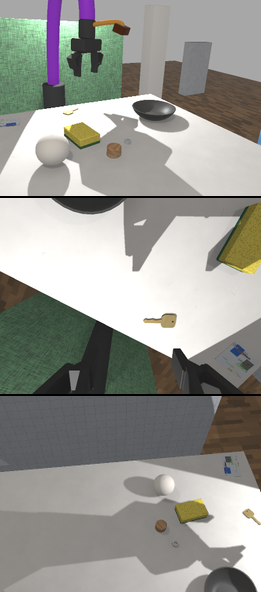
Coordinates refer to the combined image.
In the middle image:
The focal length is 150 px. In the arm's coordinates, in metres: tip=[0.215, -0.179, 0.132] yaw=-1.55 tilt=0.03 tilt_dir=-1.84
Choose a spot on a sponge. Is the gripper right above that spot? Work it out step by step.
Sponge: at (244, 242)
Spot straight below the gripper: (131, 312)
Offset right in the picture ≈ 0.163 m
Offset up in the picture ≈ 0.122 m
Picture right, in the arm's axes = (cos(yaw), sin(yaw)) = (cos(-1.55), sin(-1.55)) = (0.021, -1.000)
Picture up, in the arm's axes = (-sin(yaw), cos(yaw)) = (1.000, 0.021)
Move = offset right × picture right + offset up × picture up = 0.163 × (0.021, -1.000) + 0.122 × (1.000, 0.021) = (0.125, -0.160) m
Goal = tip + move = (0.215, -0.179) + (0.125, -0.160) = (0.340, -0.339) m
Length of the move = √(0.125² + (-0.160)²) = 0.203 m
Lined up (within 0.02 m)? 0.203 ≥ 0.02, so no
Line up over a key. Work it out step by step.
Key: at (164, 321)
Spot straight below the gripper: (131, 312)
Offset right in the picture ≈ 0.063 m
Offset up in the picture ≈ -0.017 m
Picture right, in the arm's axes = (cos(yaw), sin(yaw)) = (cos(-1.55), sin(-1.55)) = (0.021, -1.000)
Picture up, in the arm's axes = (-sin(yaw), cos(yaw)) = (1.000, 0.021)
Move = offset right × picture right + offset up × picture up = 0.063 × (0.021, -1.000) + (-0.017) × (1.000, 0.021) = (-0.016, -0.063) m
Goal = tip + move = (0.215, -0.179) + (-0.016, -0.063) = (0.199, -0.242) m
Length of the move = √((-0.016)² + (-0.063)²) = 0.065 m
Lined up already (within 0.02 m)? 0.065 ≥ 0.02, so no
